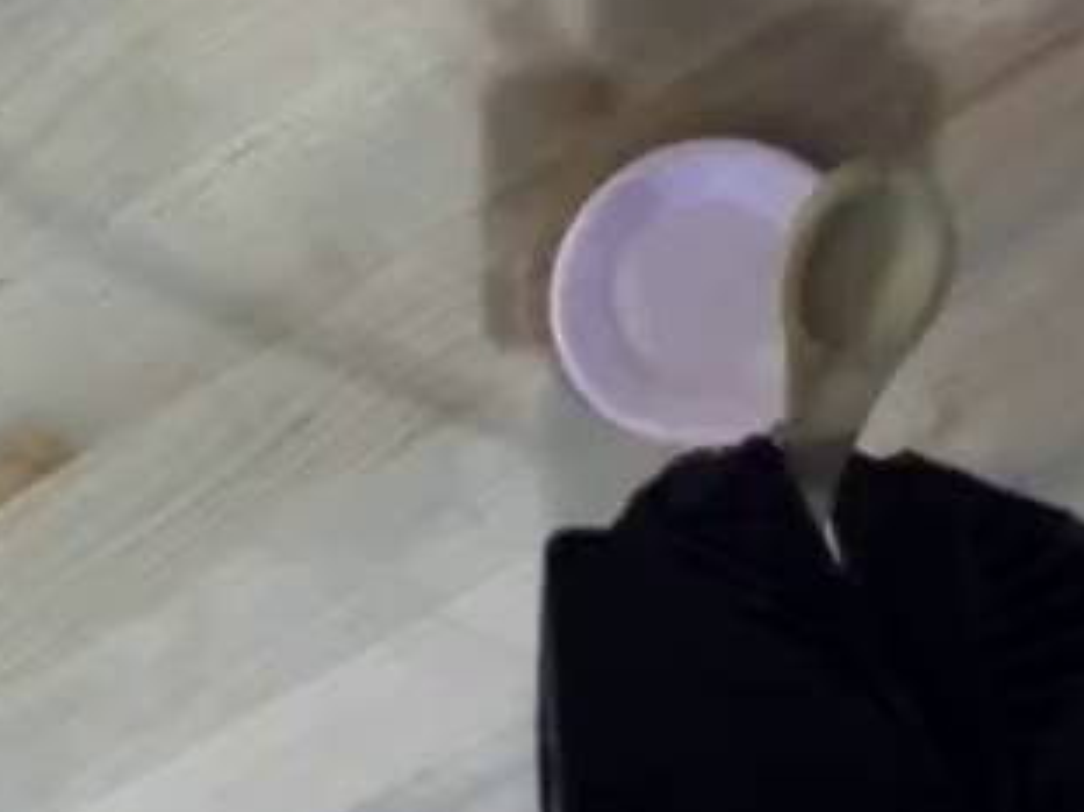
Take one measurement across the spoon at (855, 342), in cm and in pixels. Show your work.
Real size: about 2.1 cm
Edges: (783, 306), (901, 365)
Size in the image = sqrt((901 - 783)^2 + (365 - 306)^2) = 132 px
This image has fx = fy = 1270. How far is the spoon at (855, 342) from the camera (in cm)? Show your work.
Distance = focal length * real size / size in the image = 1270 * 2.1 / 132 = 20.2 cm
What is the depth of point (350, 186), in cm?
30.9
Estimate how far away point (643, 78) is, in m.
0.30
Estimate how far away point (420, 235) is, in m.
0.32
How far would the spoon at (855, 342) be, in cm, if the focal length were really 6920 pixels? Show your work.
Distance = focal length * real size / size in the image = 6920 * 2.1 / 132 = 110.1 cm
